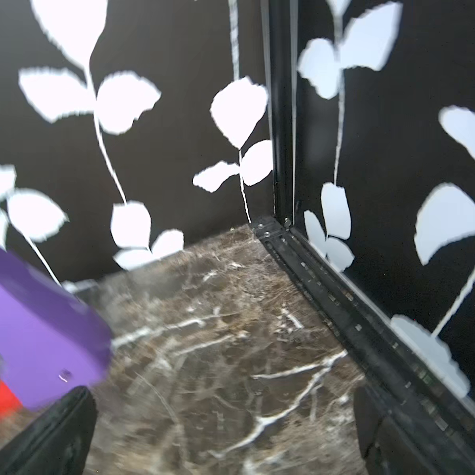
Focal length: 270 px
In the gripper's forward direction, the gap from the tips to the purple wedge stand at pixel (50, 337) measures 6.3 in.
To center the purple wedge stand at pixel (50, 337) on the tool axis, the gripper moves 7.7 in to the left and 5.3 in down.
